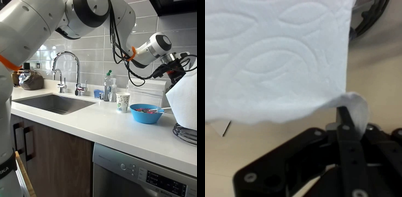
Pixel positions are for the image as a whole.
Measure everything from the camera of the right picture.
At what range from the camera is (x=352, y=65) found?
0.292 metres

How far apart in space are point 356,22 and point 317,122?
19.8 centimetres

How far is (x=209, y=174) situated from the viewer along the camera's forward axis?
0.888 m

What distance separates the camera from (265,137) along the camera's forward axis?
518 millimetres

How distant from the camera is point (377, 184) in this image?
82mm

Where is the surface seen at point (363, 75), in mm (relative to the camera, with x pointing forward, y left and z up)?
(289, -87, 33)

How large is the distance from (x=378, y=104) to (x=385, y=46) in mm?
87

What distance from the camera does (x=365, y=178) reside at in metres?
0.074

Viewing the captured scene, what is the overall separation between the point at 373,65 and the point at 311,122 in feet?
0.572

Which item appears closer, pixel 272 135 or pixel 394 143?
pixel 394 143

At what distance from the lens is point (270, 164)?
93mm

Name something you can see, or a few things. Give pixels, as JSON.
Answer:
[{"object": "sheet", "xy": [241, 60]}]

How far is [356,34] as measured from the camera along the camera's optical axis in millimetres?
262

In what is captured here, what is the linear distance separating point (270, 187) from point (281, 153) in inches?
0.70

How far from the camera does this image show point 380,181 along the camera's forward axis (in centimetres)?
8.4

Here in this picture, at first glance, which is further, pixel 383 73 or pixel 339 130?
pixel 383 73

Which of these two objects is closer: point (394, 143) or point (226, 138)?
point (394, 143)

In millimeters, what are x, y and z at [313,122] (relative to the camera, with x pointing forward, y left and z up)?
(393, -20, -47)
